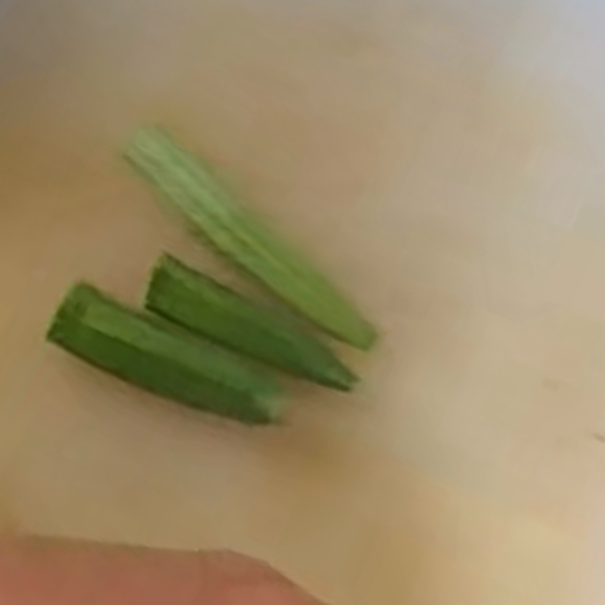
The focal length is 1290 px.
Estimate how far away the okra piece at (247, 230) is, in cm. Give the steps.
Edges: (133, 135), (365, 352)
True span ~ 9.7 cm
Apparent span = sqrt((365 - 133)**2 + (352 - 135)**2) = 318 px
Depth = focal length * true span / apparent span = 1290 * 9.7 / 318 = 39.3 cm
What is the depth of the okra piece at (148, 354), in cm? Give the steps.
Edges: (55, 312), (277, 416)
True span ~ 7.2 cm
Apparent span = sqrt((277 - 55)**2 + (416 - 312)**2) = 245 px
Depth = focal length * true span / apparent span = 1290 * 7.2 / 245 = 37.9 cm
